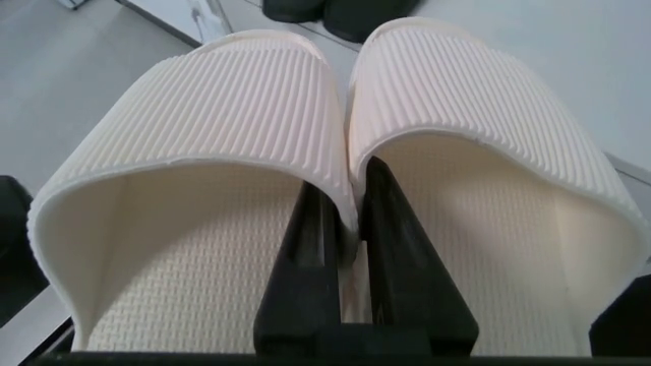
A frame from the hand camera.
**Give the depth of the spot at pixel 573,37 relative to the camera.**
Looks like 31.0 cm.

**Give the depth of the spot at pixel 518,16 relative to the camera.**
Looks like 33.0 cm.

